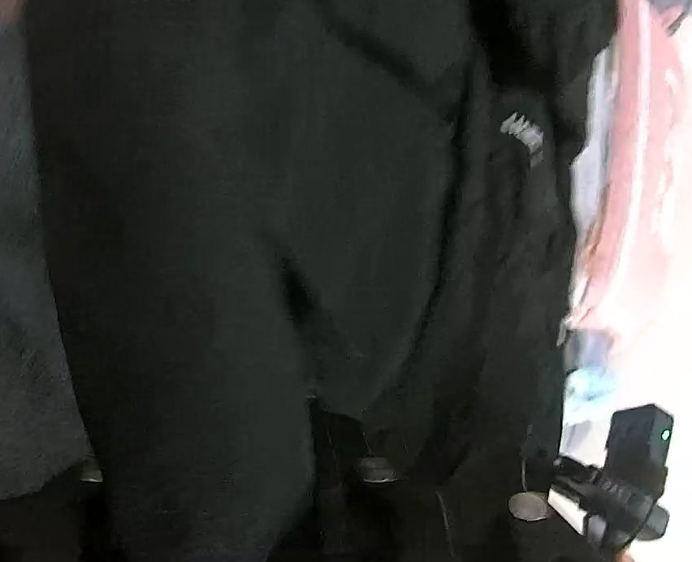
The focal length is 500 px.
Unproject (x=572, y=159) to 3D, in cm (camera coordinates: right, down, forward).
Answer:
(23.5, -11.6, 46.5)

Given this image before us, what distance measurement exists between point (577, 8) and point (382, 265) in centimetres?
20.2

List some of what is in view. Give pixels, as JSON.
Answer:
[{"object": "black jacket", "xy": [255, 141]}]

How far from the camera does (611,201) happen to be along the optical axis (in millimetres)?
732

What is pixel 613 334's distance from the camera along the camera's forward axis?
793 mm

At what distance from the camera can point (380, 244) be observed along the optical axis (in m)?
0.21

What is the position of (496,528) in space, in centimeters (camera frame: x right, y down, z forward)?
(2.7, 4.1, 7.5)

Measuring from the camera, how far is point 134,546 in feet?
0.23

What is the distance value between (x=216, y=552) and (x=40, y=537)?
0.03m

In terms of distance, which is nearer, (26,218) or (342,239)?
(26,218)

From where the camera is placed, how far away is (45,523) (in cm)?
6.0

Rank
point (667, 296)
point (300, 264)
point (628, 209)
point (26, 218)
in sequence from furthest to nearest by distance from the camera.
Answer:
point (667, 296)
point (628, 209)
point (300, 264)
point (26, 218)

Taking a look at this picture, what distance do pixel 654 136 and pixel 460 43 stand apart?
73.5 centimetres

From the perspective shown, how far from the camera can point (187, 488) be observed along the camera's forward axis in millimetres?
77

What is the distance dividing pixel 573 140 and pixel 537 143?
0.16 meters

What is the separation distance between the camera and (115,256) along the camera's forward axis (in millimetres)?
84

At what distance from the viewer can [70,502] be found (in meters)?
0.07

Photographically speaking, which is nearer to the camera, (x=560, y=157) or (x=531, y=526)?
(x=531, y=526)
